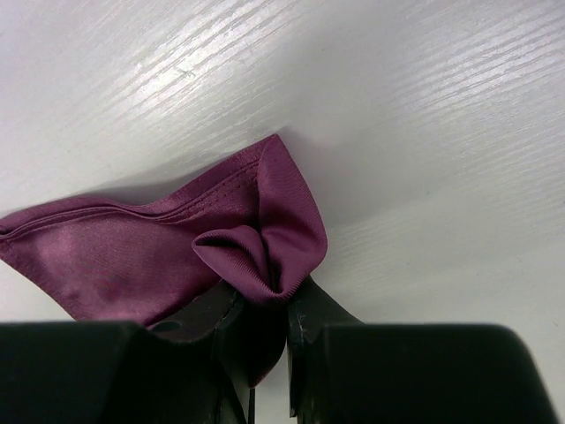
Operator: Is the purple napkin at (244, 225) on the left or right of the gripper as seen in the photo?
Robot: left
